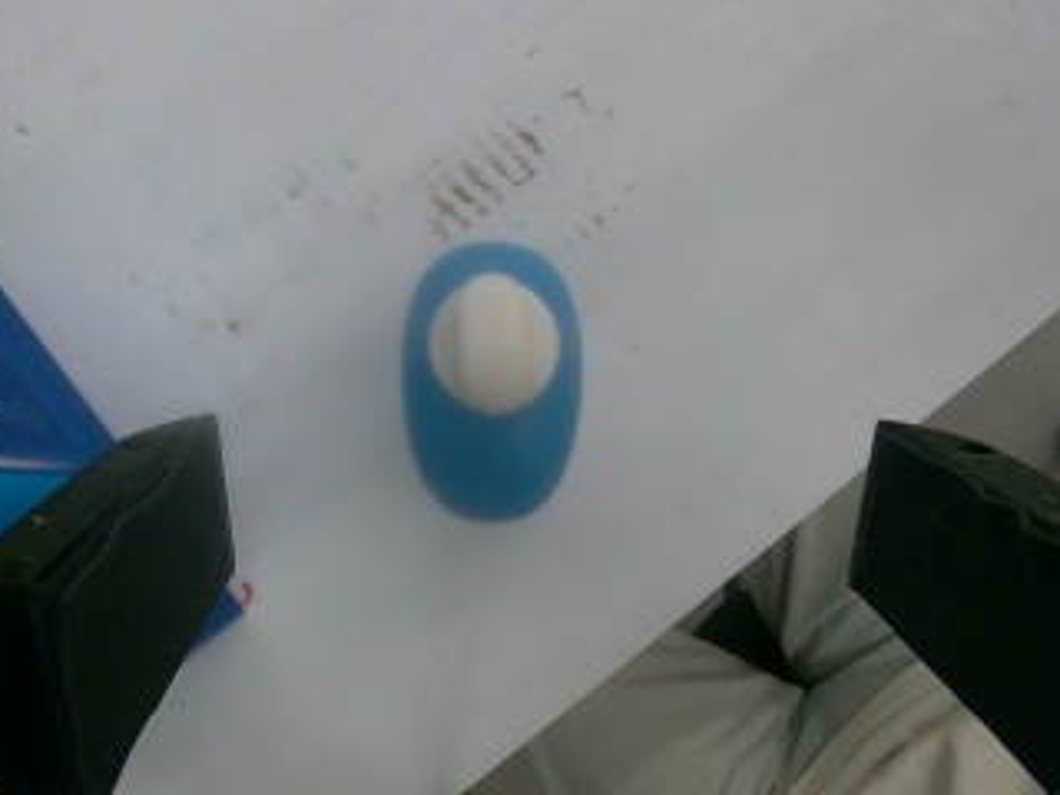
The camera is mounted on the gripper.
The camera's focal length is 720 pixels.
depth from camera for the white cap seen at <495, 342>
approx. 0.174 m
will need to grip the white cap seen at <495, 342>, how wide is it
approx. 0.031 m
